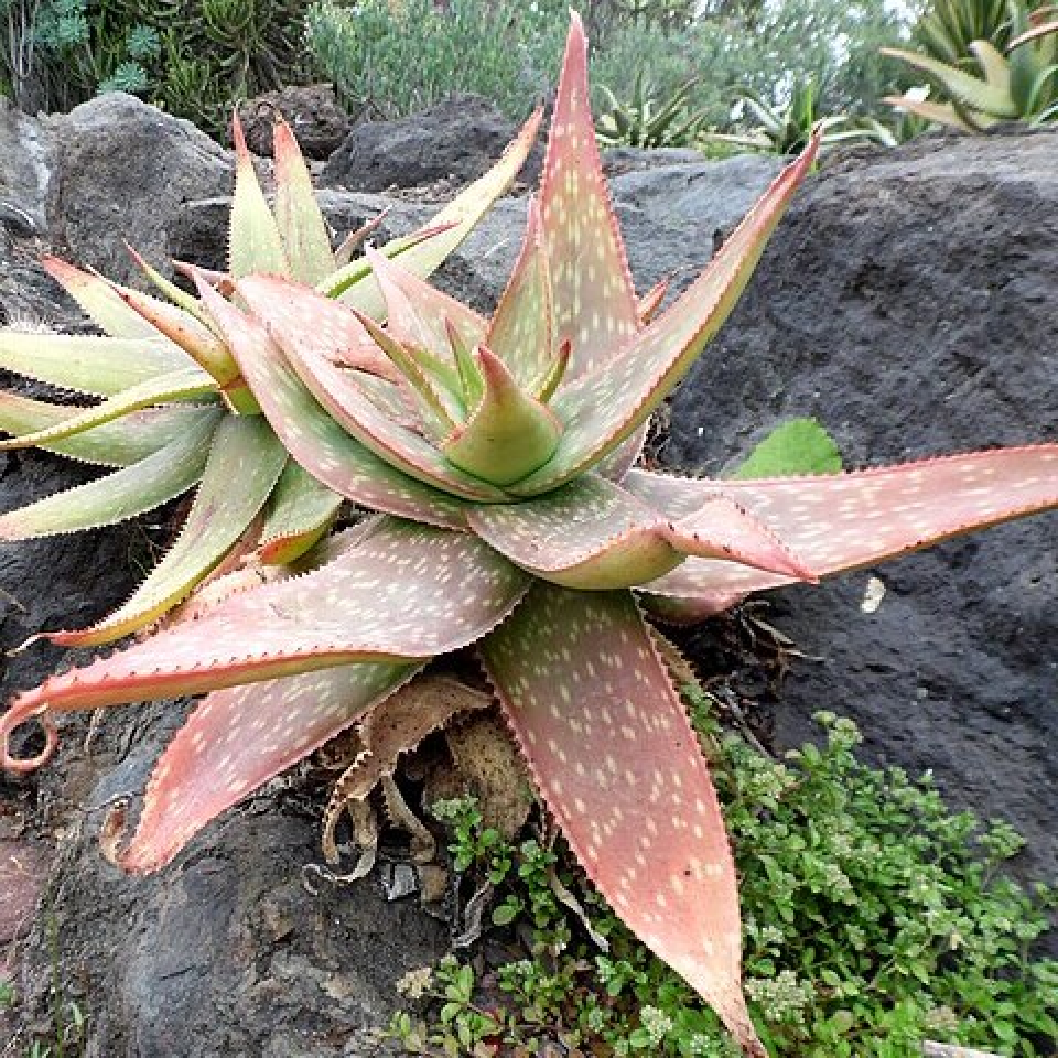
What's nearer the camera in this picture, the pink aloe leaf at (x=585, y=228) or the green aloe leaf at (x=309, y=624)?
the green aloe leaf
